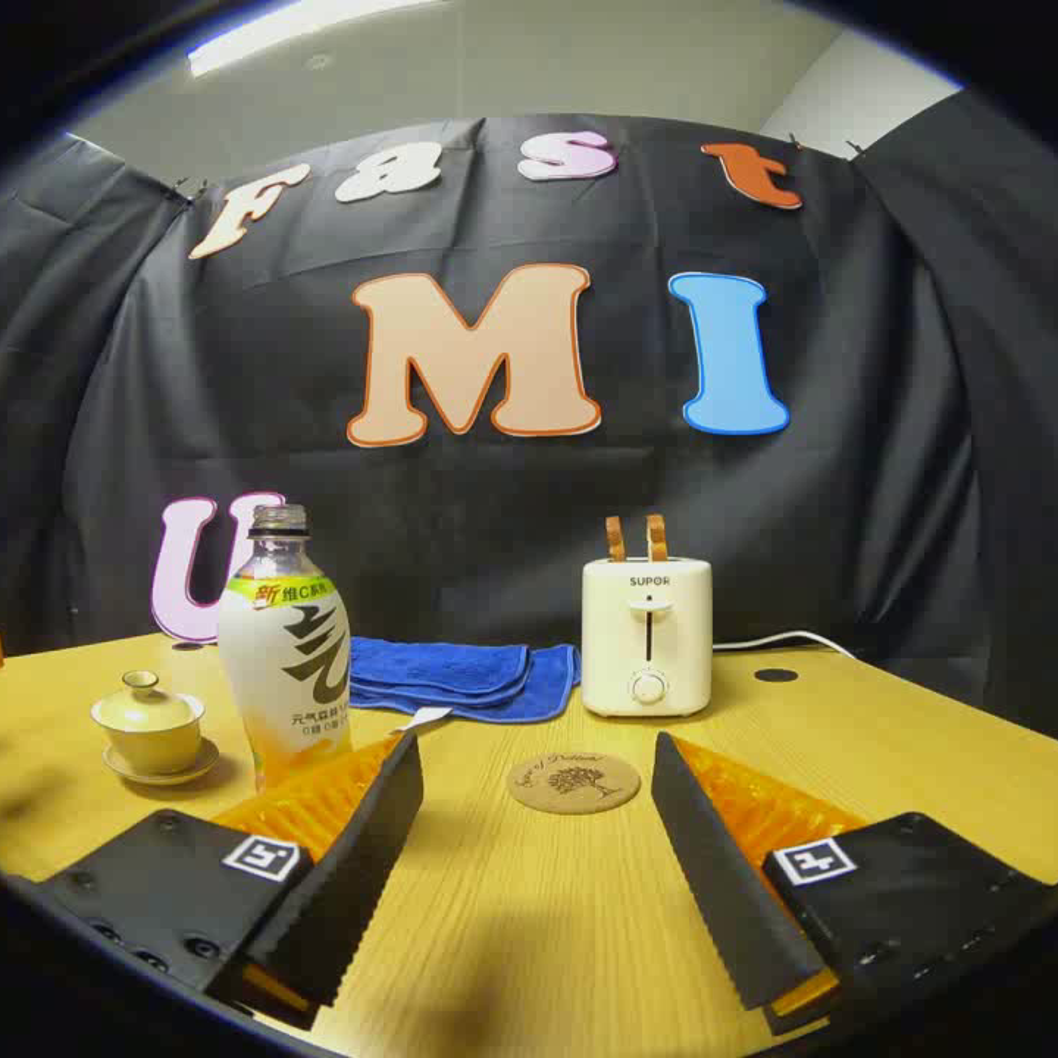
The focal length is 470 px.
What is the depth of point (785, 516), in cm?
65.8
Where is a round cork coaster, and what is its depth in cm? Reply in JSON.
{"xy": [570, 783], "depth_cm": 31.1}
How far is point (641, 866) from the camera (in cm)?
20.5
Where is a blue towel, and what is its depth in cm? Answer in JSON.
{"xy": [551, 663], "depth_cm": 61.5}
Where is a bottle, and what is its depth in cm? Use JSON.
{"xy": [284, 622], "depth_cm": 18.4}
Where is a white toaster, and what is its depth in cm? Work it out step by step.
Position in the image: (642, 597)
Opposite edges: (582, 637), (710, 637)
Apparent size = 710 - 582 = 128 px
Real size ≈ 12.9 cm
Depth = focal length * real size / apparent size = 470 * 12.9 / 128 = 47.4 cm
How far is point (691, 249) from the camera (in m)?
0.643
